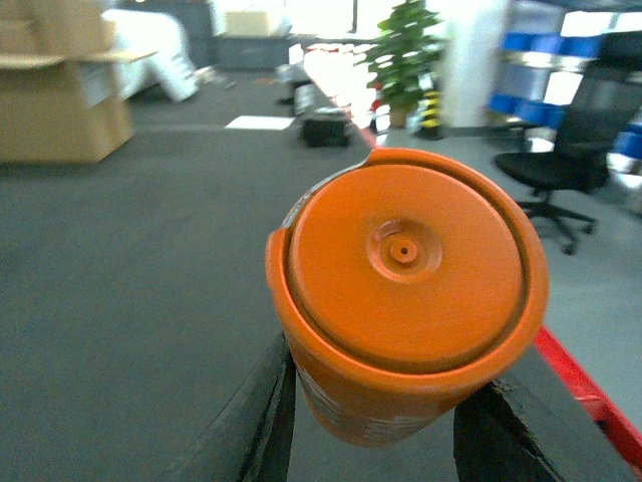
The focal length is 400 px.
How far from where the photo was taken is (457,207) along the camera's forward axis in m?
0.07

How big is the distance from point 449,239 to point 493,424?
0.04 m

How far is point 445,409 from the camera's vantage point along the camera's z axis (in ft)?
0.24

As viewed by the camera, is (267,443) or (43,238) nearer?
(267,443)

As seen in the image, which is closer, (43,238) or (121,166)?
(43,238)

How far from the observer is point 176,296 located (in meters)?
0.57

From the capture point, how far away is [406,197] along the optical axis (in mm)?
71

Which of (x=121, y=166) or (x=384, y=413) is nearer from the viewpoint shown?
(x=384, y=413)

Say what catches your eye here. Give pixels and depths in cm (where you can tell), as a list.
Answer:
- orange cap (406,291): 6.5 cm
- potted plant (403,55)

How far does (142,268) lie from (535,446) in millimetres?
653

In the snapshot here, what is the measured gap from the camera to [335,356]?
61 millimetres

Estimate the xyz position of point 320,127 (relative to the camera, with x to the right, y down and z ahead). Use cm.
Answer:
(-2.3, -35.8, 117.3)

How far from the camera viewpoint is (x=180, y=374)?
44.7 centimetres

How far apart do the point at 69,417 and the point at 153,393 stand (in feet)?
0.25

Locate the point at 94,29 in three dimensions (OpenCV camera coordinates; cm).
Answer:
(-60.3, -56.9, 103.3)

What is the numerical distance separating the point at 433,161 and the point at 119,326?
0.54 meters

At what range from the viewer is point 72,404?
408mm

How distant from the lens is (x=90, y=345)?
0.48 metres
